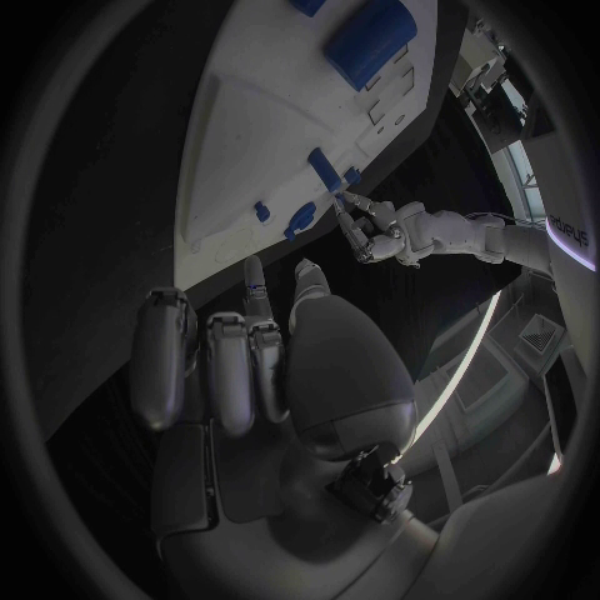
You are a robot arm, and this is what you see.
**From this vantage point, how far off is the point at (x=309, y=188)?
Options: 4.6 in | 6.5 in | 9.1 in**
9.1 in

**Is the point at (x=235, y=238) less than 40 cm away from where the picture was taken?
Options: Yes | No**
Yes

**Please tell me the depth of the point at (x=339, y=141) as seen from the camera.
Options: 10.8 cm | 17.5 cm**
17.5 cm

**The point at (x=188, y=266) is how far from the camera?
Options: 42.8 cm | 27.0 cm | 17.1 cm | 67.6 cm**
17.1 cm

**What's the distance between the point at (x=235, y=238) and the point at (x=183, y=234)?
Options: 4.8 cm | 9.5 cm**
9.5 cm

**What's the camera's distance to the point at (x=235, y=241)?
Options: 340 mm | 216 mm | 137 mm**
216 mm

